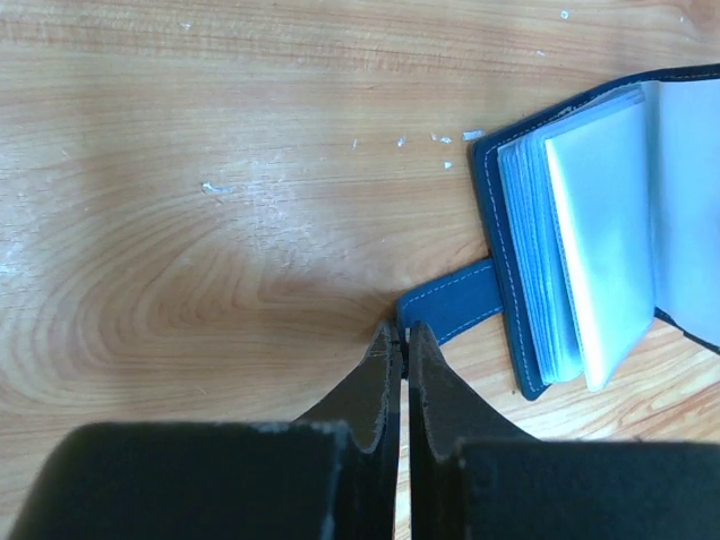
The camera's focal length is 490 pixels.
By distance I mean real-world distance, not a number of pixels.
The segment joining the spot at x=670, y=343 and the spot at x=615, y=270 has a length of 10.6 cm.
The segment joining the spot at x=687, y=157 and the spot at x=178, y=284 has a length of 15.9 cm.
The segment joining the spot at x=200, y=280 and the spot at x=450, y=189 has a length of 7.7 cm.
